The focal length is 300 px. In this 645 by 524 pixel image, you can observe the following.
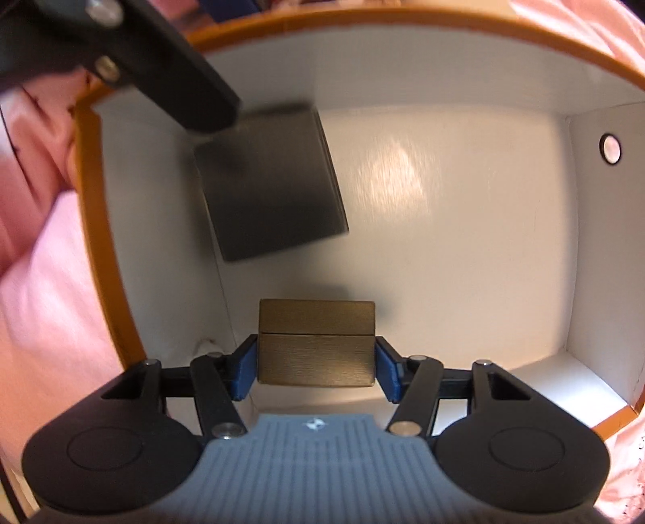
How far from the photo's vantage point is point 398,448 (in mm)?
50

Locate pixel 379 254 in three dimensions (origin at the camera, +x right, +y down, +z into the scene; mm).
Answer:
(39, -13, 180)

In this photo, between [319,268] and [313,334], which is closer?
[313,334]

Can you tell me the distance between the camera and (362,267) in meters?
0.183

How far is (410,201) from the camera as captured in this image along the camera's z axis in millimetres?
169

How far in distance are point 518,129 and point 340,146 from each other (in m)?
0.126

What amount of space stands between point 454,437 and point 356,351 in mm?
70

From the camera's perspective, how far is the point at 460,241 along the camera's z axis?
0.555 feet

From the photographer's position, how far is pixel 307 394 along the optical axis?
0.204 meters

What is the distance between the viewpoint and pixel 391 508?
0.036 metres

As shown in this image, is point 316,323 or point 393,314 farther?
point 393,314

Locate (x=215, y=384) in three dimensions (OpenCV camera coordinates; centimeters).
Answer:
(-2.8, 3.0, 7.6)

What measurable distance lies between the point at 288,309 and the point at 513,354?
18.4 centimetres

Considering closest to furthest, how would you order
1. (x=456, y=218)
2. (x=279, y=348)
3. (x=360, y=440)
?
(x=360, y=440), (x=279, y=348), (x=456, y=218)

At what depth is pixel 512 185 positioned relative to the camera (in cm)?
15.8

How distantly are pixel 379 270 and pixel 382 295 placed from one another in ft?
0.054

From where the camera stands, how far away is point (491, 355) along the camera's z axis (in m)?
0.190

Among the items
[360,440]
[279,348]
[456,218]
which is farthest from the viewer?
[456,218]

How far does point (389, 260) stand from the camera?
180mm

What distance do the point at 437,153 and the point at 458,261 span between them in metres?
0.069

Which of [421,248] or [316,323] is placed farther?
[421,248]

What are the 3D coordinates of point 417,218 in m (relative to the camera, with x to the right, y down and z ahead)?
(0.062, -0.036, 0.171)

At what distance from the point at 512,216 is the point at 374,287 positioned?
0.107 m
